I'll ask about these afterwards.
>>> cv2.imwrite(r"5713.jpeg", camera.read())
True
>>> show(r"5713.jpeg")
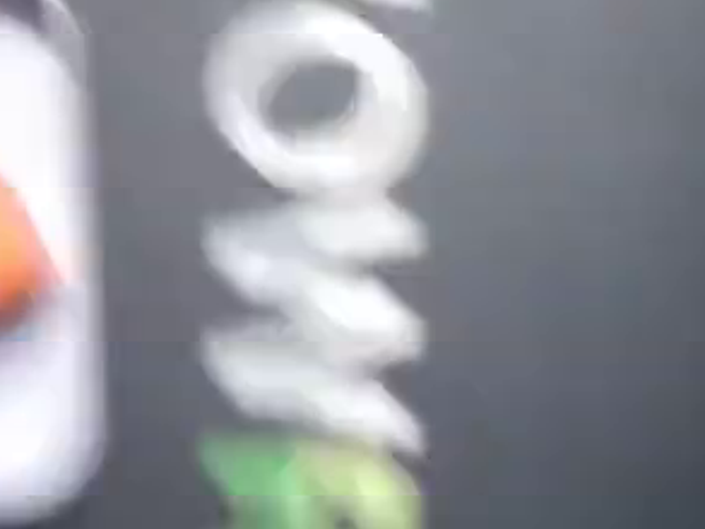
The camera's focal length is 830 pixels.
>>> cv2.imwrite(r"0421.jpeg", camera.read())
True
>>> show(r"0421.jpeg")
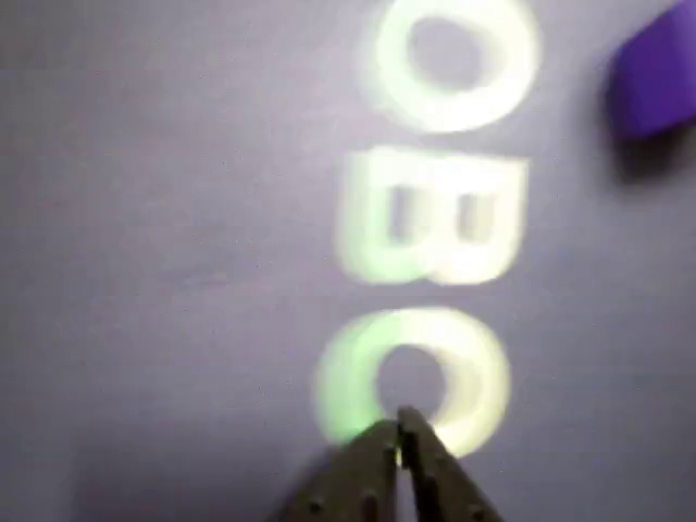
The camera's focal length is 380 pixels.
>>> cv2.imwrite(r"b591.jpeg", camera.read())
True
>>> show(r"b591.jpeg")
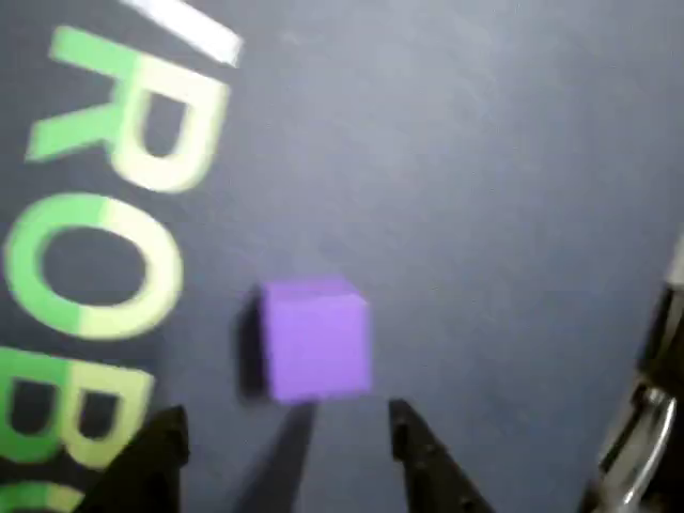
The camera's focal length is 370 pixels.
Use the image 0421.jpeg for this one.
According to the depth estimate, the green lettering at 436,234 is 115 millimetres from the camera.
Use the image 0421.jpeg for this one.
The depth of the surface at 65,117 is 99 millimetres.
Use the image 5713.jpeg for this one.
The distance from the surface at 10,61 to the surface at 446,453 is 158 millimetres.
